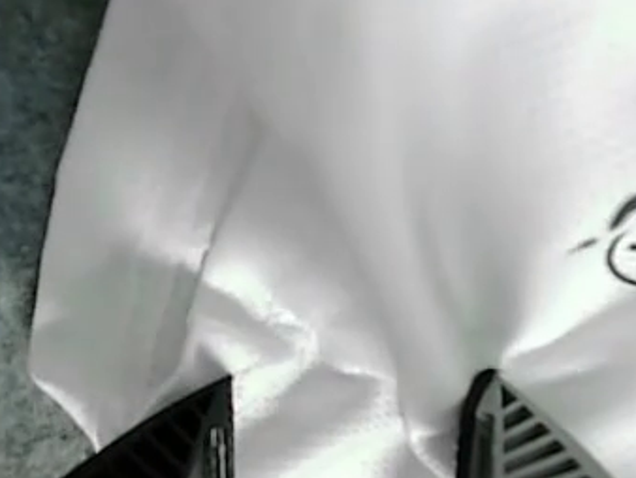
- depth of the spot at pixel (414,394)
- Around 4.8 inches
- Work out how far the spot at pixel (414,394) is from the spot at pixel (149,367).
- Around 1.5 inches
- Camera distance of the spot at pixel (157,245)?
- Around 4.5 inches
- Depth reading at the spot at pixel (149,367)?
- Around 4.8 inches
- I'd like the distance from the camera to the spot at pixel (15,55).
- Around 4.2 inches
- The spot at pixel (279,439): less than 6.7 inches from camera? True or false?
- True
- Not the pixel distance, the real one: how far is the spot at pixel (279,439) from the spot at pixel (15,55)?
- Around 2.5 inches
